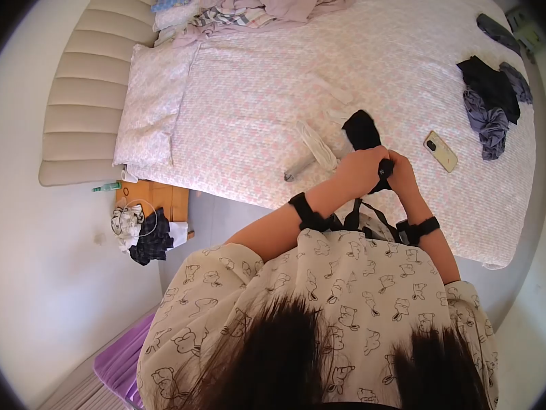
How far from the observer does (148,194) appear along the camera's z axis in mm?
1041

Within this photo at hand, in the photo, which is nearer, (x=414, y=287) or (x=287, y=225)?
(x=414, y=287)

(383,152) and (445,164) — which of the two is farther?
(445,164)

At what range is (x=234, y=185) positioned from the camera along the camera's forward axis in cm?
83.0

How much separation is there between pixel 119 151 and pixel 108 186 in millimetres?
354

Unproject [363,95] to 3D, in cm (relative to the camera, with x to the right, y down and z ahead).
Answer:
(32.2, -39.7, 63.1)

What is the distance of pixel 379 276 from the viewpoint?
238 mm

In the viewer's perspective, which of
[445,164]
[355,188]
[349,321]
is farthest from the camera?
[445,164]

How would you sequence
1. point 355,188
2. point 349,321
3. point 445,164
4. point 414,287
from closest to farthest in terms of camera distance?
1. point 349,321
2. point 414,287
3. point 355,188
4. point 445,164

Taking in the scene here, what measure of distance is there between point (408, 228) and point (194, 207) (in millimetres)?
1464

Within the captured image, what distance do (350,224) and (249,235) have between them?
17.8cm

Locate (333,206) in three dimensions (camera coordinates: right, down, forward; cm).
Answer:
(9.0, 0.2, 30.0)

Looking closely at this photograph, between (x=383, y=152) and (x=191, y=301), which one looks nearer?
(x=191, y=301)

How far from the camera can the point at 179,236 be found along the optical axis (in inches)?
52.10

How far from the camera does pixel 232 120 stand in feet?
2.601

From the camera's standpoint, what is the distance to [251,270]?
0.264 metres

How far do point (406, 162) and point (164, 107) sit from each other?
3.271 feet

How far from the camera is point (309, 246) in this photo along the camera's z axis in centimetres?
25.1

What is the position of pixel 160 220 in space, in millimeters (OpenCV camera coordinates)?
(-662, 86, 1101)

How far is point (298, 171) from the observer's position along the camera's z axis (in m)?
0.744

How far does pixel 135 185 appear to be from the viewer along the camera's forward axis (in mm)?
1066

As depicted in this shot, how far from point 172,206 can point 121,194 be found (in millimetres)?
387

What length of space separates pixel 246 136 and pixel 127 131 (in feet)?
2.140
